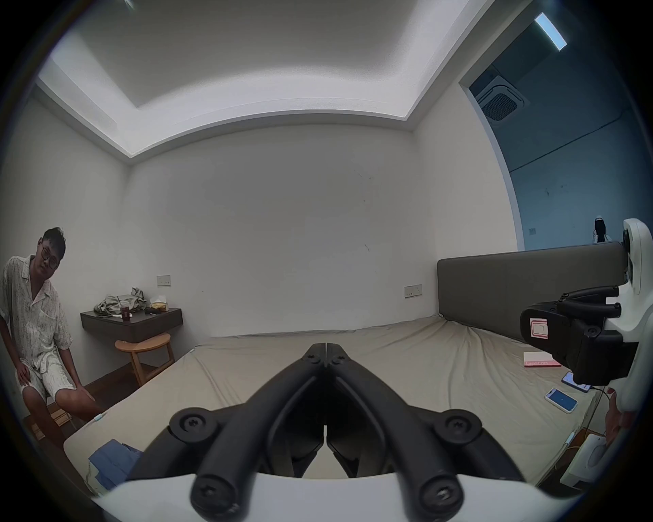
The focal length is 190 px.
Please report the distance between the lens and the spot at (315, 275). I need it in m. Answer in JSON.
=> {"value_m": 1.478}
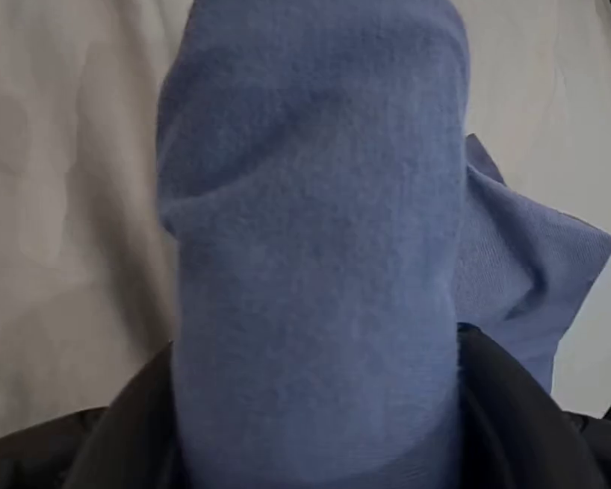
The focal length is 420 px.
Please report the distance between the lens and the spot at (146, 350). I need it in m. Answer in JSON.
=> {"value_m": 0.122}
